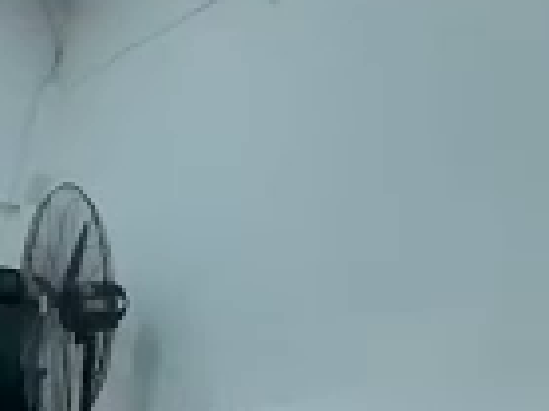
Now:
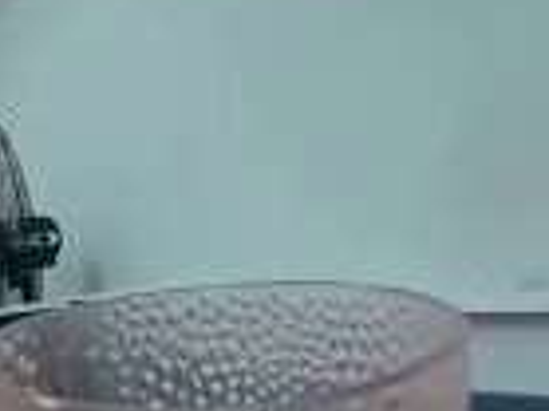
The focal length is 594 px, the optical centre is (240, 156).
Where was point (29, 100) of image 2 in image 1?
[111, 172]
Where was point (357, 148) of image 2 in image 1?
[410, 277]
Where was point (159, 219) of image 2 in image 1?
[221, 304]
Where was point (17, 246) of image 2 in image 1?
[88, 308]
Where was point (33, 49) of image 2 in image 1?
[117, 122]
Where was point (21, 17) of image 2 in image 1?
[109, 90]
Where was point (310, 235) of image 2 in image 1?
[358, 344]
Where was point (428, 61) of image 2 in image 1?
[481, 215]
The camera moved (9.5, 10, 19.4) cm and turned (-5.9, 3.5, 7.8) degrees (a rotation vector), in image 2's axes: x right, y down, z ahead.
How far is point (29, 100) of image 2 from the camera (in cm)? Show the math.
In image 1: (111, 172)
Lens distortion: too large to triangulate
Depth ~ 213.7 cm
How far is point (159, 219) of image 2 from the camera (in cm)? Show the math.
In image 1: (221, 304)
Lens distortion: small
With the camera's turn undone = (221, 304) rotated by (5.9, -3.5, -7.8) degrees = (201, 245)
Parallax in x = 201 - 159 = 42 px
Pixels from centre = 201 - 240 = -39 px
Depth = (focal length * move right - pixels from centre * move ahead) / parallax = (594 * 9.5 - (-39) * 19.4) / 42 = (5643 - (-756.6)) / 42 = 6399.6 / 42 = 152.4 cm
